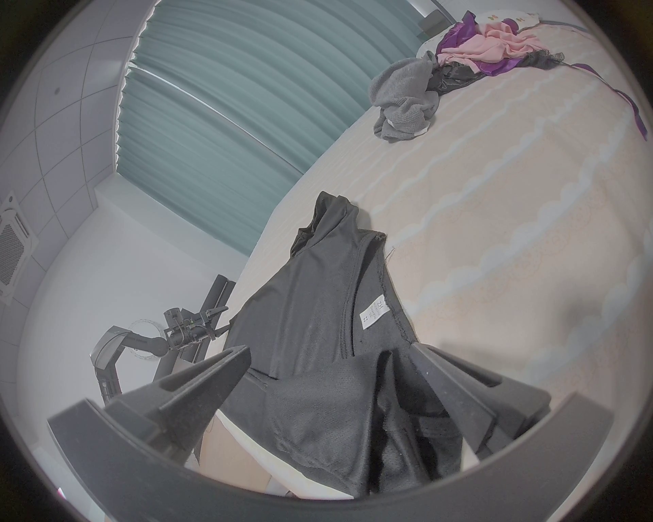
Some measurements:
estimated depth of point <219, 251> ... 2302 mm
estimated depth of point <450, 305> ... 107 mm
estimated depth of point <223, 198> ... 1873 mm
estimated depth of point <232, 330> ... 506 mm
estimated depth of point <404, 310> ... 134 mm
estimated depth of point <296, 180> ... 1665 mm
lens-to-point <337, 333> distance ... 168 mm
